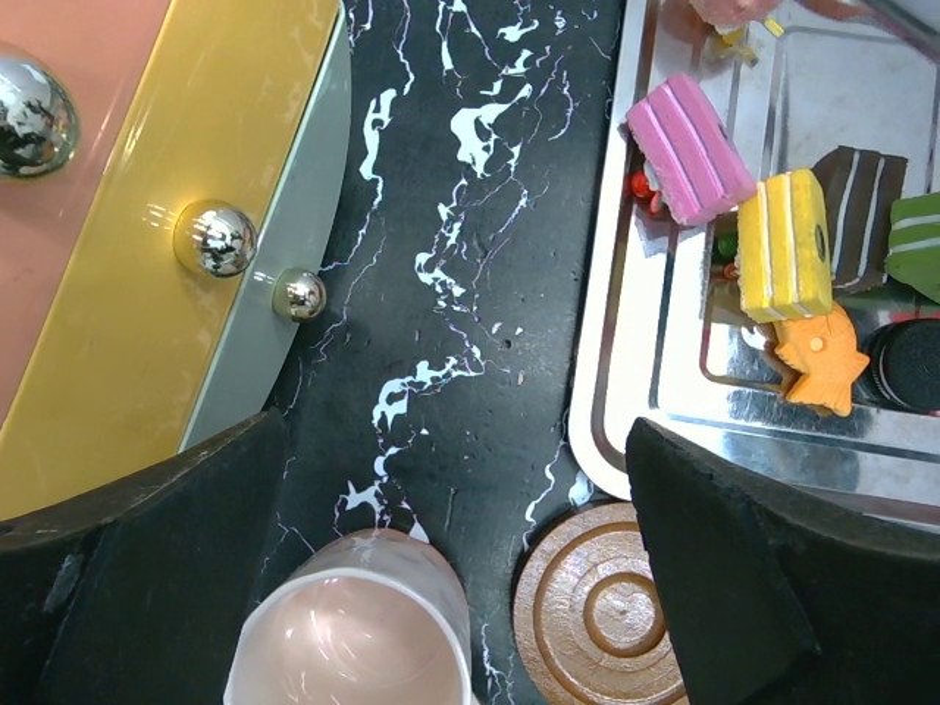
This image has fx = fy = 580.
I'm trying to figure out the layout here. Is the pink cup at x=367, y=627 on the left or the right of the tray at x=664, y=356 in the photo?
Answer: left
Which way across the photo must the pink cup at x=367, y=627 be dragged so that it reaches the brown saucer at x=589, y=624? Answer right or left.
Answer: right
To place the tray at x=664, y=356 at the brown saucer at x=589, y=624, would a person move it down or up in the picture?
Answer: down
